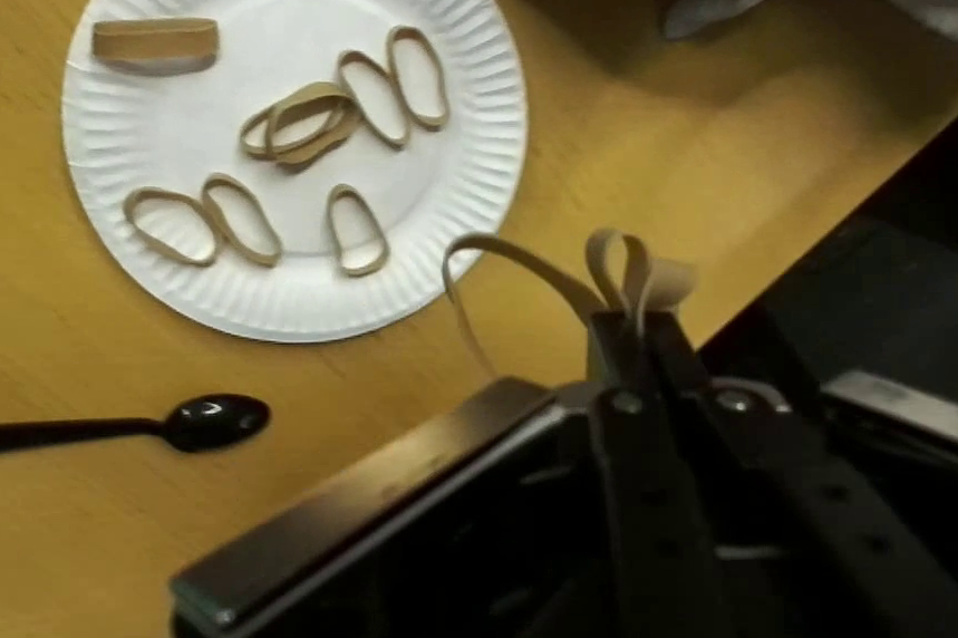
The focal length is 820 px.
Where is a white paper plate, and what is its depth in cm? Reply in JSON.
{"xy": [287, 317], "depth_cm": 44.4}
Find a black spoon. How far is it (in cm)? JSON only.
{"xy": [214, 422], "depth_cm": 45.3}
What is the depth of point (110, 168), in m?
0.398
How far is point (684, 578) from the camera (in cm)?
8.3
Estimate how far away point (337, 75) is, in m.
0.415
